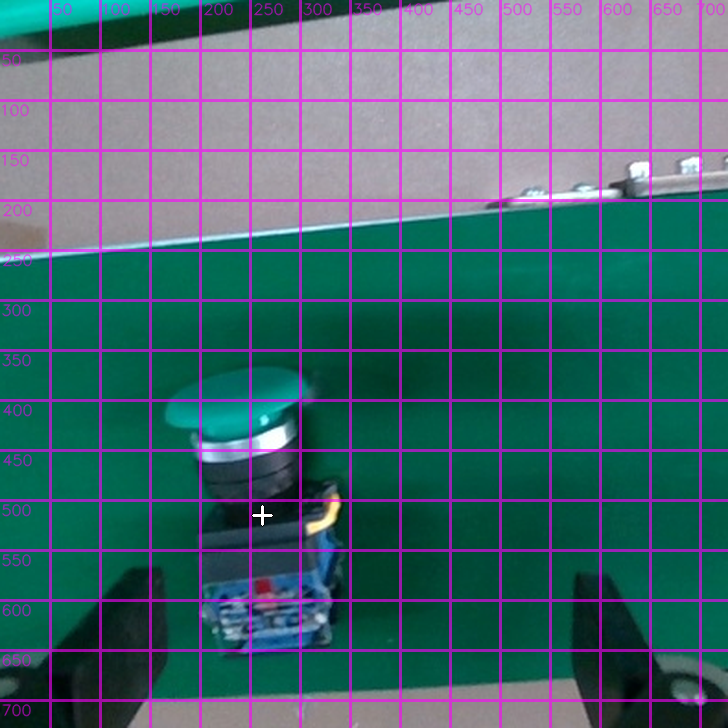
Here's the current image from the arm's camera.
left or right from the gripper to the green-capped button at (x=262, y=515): left
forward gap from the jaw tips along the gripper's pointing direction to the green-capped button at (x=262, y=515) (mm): 33
